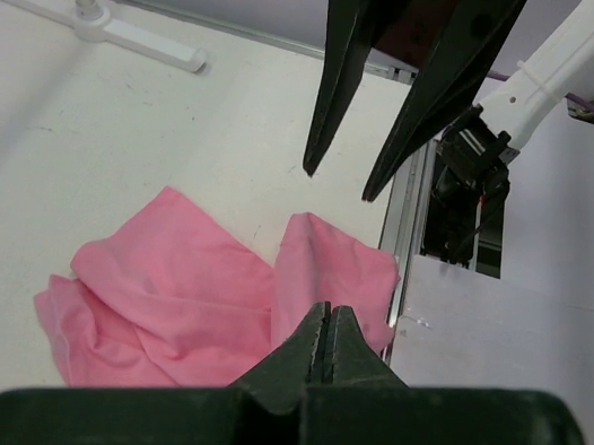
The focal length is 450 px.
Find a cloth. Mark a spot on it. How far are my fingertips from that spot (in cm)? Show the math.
Where the fingertips would meet: at (333, 315), depth ~ 14.9 cm
Cloth: at (168, 305), depth ~ 46.9 cm
Forward = object depth - fingertip depth = 46.9 - 14.9 = 32.0 cm
Right of the fingertips ~ -18.6 cm
Down from the fingertips ~ 2.6 cm
Total distance = sqrt(forward**2 + right**2 + down**2) = sqrt(32.0**2 + (-18.6)**2 + 2.6**2) = 37.1 cm
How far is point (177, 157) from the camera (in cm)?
59.6
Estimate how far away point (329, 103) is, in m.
0.18
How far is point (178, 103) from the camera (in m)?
0.64
